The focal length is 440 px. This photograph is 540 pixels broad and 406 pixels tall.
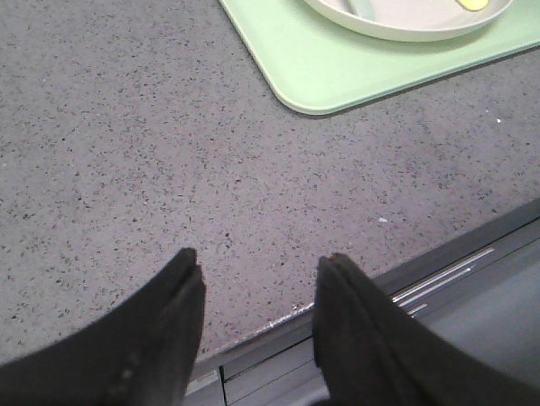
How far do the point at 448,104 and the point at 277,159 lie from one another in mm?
147

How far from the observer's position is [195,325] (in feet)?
0.360

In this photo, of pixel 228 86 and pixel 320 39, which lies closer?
pixel 228 86

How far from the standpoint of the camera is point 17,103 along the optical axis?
1.071 ft

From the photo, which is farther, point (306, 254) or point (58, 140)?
point (58, 140)

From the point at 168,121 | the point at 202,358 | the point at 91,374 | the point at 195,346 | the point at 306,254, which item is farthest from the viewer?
the point at 168,121

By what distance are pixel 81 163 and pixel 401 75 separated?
25.4 centimetres

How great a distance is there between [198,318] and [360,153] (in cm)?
23.3

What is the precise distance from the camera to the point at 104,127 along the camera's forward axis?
320mm

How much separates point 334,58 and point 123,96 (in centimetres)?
17.2

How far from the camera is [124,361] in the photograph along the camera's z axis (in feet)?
0.229

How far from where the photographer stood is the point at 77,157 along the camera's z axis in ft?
1.003

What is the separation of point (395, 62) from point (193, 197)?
8.01 inches

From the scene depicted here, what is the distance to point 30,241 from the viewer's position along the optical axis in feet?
0.899

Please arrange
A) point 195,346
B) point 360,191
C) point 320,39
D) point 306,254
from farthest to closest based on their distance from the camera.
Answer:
1. point 320,39
2. point 360,191
3. point 306,254
4. point 195,346

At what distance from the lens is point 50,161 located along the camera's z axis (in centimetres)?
30.3

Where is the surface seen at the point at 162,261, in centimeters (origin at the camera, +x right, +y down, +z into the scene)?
(-6.5, 3.6, 27.2)

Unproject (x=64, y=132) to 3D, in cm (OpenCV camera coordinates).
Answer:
(-14.7, -5.0, 31.6)

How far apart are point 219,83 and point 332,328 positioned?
0.275 m

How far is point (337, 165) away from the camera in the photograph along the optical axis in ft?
1.032

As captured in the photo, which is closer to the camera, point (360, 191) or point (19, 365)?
point (19, 365)

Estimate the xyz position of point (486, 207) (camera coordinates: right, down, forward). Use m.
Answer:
(0.147, 0.003, 0.304)

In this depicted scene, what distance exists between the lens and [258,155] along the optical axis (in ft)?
1.035
